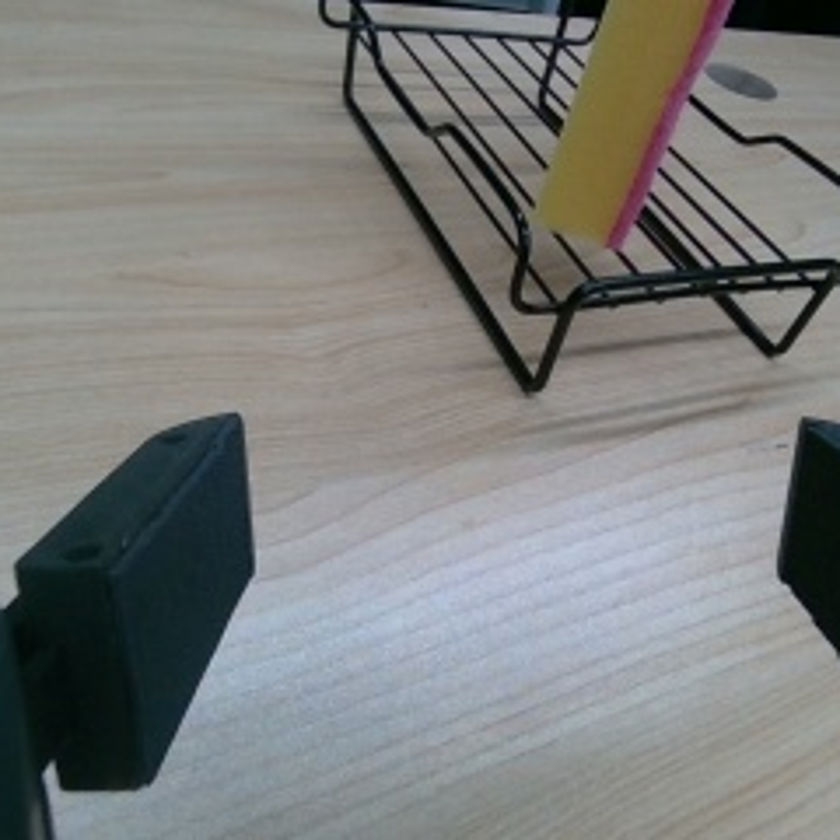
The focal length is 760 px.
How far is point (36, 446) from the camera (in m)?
0.19
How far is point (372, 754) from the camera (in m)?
0.16
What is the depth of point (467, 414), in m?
0.23
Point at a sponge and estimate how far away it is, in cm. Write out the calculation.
Location: (617, 152)
Opposite edges: (578, 90), (672, 128)
Size in pixels = sqrt((672 - 578)^2 + (128 - 90)^2) = 101 px
True size ≈ 2.8 cm
Distance from the camera = focal length * true size / size in pixels = 760 * 2.8 / 101 = 21.1 cm
